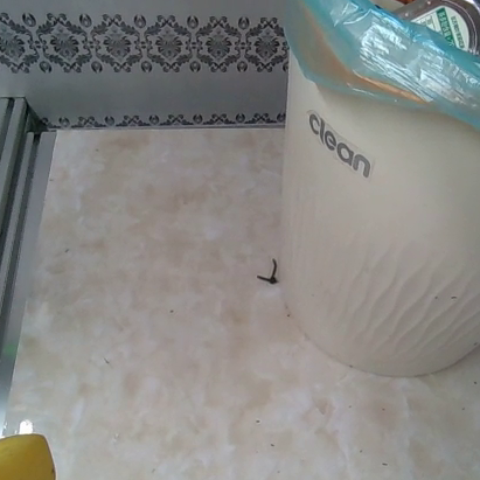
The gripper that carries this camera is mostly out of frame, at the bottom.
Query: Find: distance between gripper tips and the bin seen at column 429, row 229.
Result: Roughly 18 cm.
